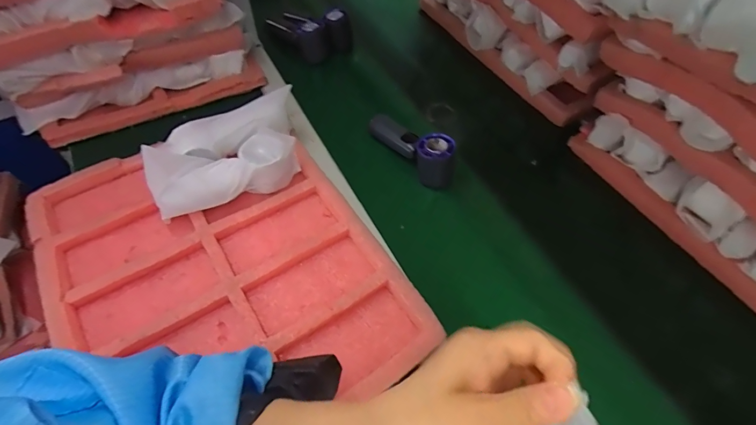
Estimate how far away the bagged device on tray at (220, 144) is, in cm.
49.9
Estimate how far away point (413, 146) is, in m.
0.546
